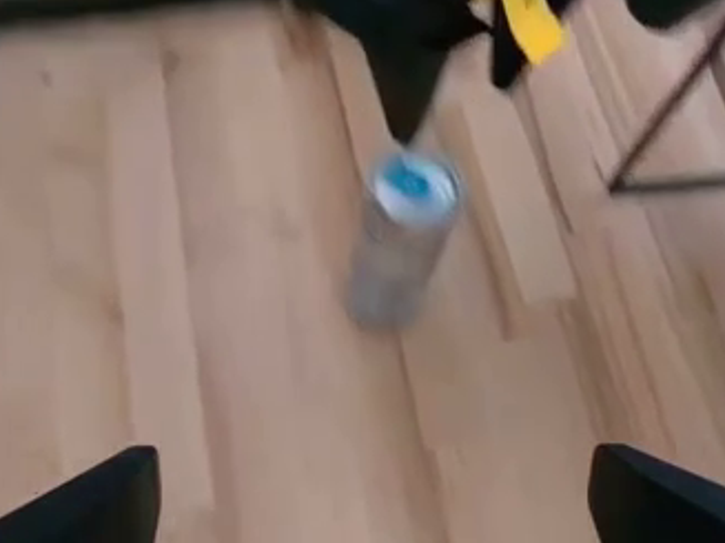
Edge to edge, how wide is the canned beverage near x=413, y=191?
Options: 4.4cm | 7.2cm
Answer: 4.4cm
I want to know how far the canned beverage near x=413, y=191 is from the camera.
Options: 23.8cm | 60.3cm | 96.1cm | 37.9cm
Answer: 37.9cm
